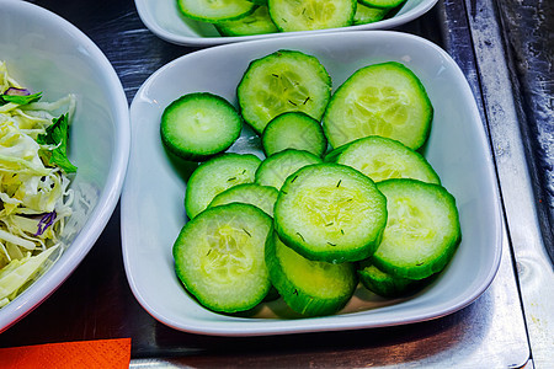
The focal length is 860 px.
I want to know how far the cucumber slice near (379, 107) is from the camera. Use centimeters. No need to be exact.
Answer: 38 centimeters
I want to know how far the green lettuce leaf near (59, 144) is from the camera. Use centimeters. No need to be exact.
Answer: 37 centimeters
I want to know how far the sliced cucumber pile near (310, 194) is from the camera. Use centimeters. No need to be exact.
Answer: 33 centimeters
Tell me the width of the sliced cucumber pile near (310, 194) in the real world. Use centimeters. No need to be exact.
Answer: 10 centimeters
